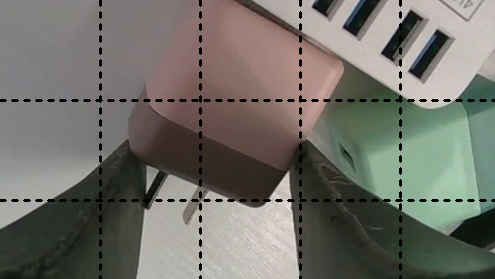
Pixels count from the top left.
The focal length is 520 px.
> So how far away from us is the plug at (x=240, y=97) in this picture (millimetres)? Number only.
123
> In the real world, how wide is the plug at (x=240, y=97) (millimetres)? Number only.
40
